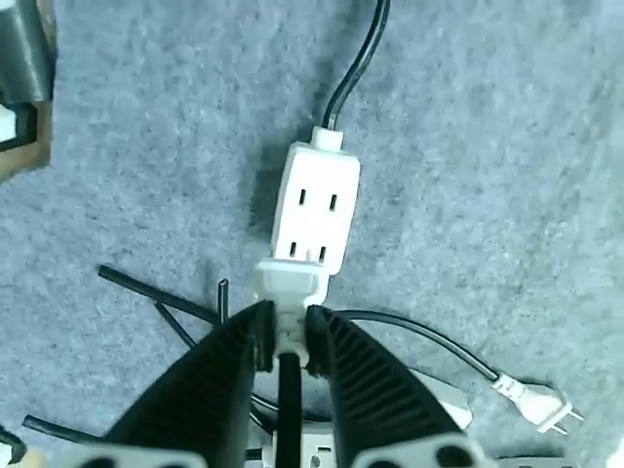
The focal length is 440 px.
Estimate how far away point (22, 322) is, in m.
0.21
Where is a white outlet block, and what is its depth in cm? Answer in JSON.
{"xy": [314, 207], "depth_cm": 17.5}
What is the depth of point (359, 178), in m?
0.19
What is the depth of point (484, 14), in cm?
17.1
